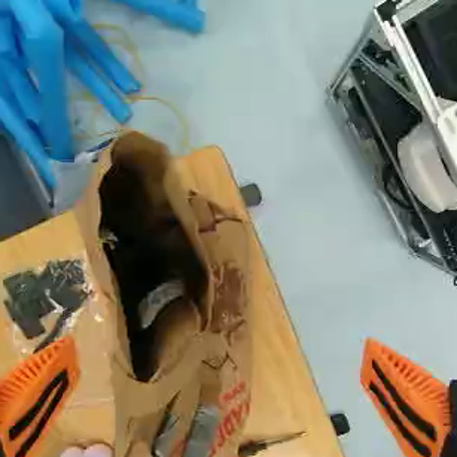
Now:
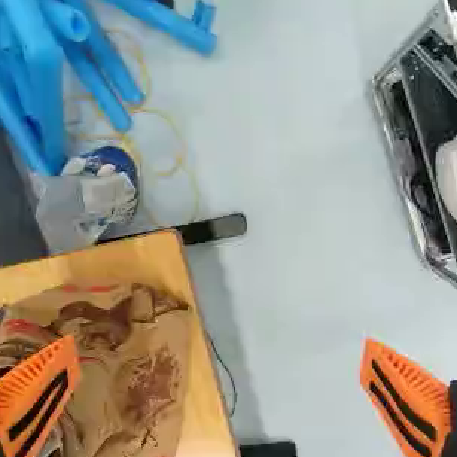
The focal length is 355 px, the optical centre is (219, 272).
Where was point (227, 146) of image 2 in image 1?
[229, 119]
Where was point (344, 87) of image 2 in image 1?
[336, 40]
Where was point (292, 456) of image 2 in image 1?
[346, 428]
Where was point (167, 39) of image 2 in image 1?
[155, 23]
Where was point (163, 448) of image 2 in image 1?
[241, 374]
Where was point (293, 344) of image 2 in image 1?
[327, 309]
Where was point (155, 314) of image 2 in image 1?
[215, 223]
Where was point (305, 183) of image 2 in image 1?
[313, 142]
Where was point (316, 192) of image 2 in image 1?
[325, 149]
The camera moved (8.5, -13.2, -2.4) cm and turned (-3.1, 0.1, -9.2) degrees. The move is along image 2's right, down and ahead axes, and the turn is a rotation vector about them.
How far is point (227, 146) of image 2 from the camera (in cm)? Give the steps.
Same point in image 1: (229, 119)
Lens distortion: small
With the camera's turn undone = (229, 119) rotated by (3.1, -0.1, 9.2) degrees = (255, 99)
Disparity in y = 99 - 146 = -47 px
Pixels from centre = 99 - 272 = -173 px
Depth = (focal length * move down - pixels from centre * move ahead) / disparity = (355 * (-13.2) - (-173) * (-2.4)) / (-47) = (-4686 - 415.2) / (-47) = -5101.2 / (-47) = 108.5 cm
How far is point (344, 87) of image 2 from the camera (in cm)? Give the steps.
Same point in image 1: (336, 40)
Lens distortion: small
With the camera's turn undone = (336, 40) rotated by (3.1, -0.1, 9.2) degrees = (378, 35)
Disparity in y = 35 - 87 = -52 px
Pixels from centre = 35 - 272 = -237 px
Depth = (focal length * move down - pixels from centre * move ahead) / disparity = (355 * (-13.2) - (-237) * (-2.4)) / (-52) = (-4686 - 568.8) / (-52) = -5254.8 / (-52) = 101.1 cm
